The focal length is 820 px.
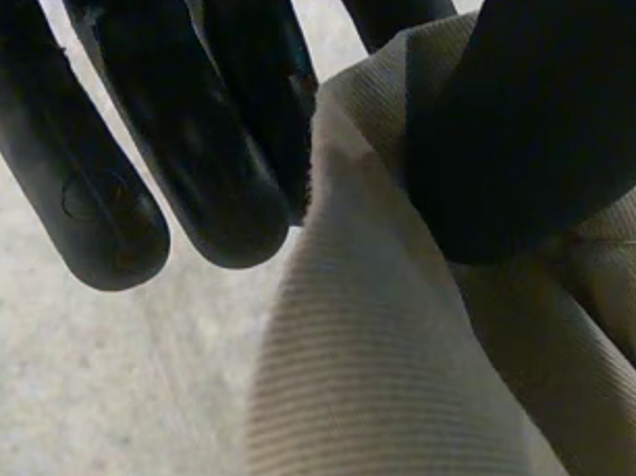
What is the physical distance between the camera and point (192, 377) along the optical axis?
0.783 metres

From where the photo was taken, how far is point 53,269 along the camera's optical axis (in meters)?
0.789

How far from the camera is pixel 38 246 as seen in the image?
2.607 ft

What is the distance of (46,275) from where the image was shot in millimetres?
784

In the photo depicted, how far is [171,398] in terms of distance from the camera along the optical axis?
2.521ft

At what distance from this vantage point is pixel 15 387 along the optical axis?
73.4 cm

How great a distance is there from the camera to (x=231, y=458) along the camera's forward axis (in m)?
0.760

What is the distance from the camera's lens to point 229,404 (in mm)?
782

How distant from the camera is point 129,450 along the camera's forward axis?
2.425 feet

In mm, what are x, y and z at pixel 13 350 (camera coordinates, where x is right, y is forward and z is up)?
(-279, 747, -103)
